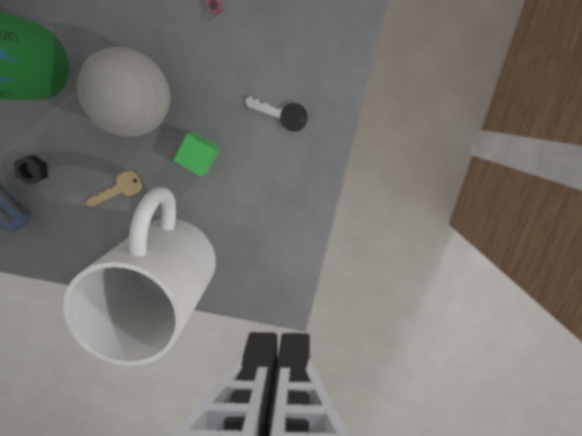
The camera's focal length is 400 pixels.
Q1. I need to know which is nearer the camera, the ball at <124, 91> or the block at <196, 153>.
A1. ball

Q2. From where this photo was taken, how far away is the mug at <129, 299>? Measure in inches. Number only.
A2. 12.4

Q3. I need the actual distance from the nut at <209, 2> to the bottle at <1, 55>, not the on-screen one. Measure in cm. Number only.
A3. 12.9

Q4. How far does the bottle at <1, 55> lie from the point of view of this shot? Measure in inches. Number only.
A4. 8.9

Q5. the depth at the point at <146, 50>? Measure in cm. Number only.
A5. 29.4

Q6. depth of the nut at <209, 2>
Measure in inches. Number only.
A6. 11.0

